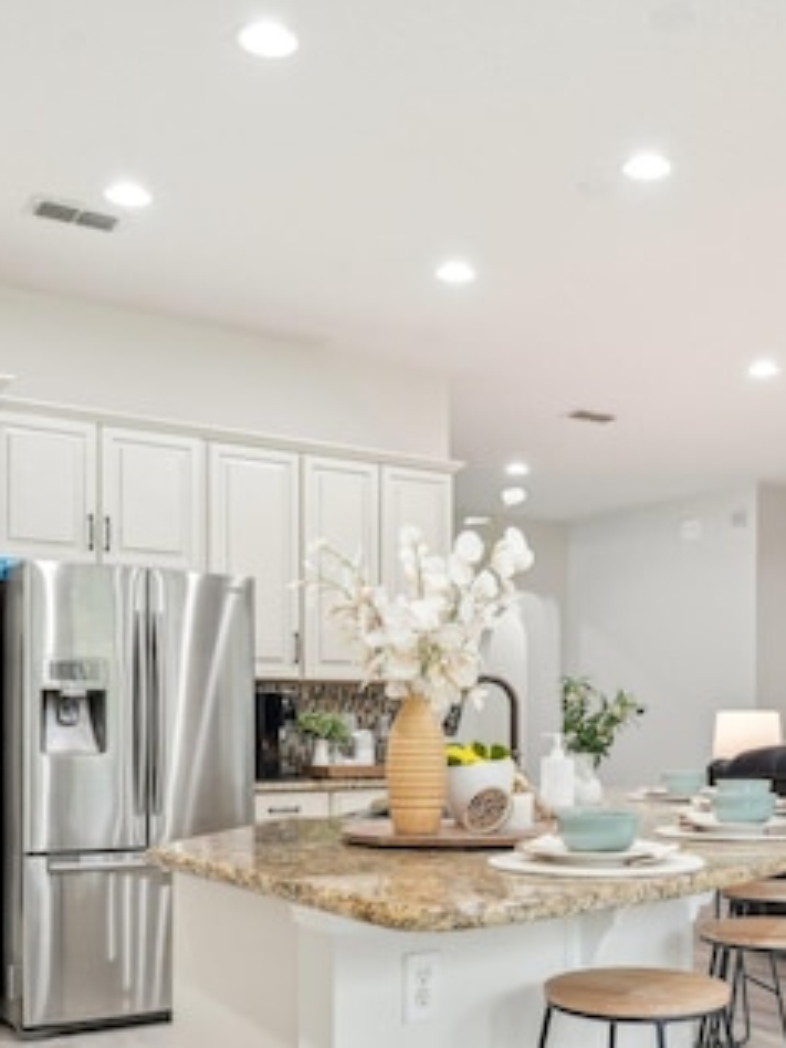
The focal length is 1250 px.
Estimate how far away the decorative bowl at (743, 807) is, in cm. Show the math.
Endpoints: (712, 809), (775, 807)
Real size ≈ 14.1 cm
Apparent size = √((775 - 712)² + (809 - 807)²) = 63 px
Distance from the camera = focal length · real size / apparent size = 1250 · 14.1 / 63 = 279.8 cm
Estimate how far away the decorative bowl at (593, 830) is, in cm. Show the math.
Endpoints: (556, 829), (640, 829)
Real size ≈ 14.0 cm
Apparent size = 640 - 556 = 84 px
Distance from the camera = focal length · real size / apparent size = 1250 · 14.0 / 84 = 208.3 cm
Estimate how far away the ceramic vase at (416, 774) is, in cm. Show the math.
Endpoints: (416, 693), (416, 837)
Real size ≈ 28.9 cm
Apparent size = 837 - 693 = 144 px
Distance from the camera = focal length · real size / apparent size = 1250 · 28.9 / 144 = 250.9 cm
